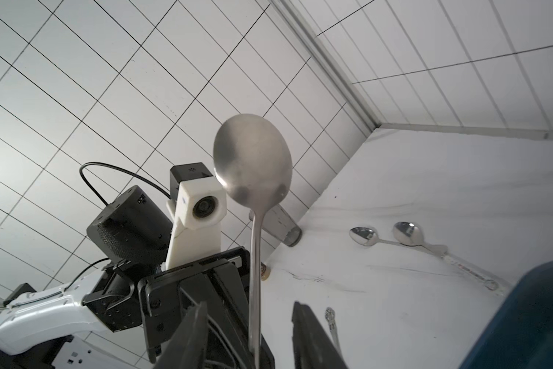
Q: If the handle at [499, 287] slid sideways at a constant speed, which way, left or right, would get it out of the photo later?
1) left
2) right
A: 1
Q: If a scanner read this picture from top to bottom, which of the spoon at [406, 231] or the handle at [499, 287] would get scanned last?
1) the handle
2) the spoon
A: 1
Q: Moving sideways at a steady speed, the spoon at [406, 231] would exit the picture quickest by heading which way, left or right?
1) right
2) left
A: 1
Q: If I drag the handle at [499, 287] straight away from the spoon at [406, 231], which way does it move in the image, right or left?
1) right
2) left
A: 1
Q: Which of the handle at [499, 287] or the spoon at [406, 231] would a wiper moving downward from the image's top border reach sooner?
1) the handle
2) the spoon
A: 2
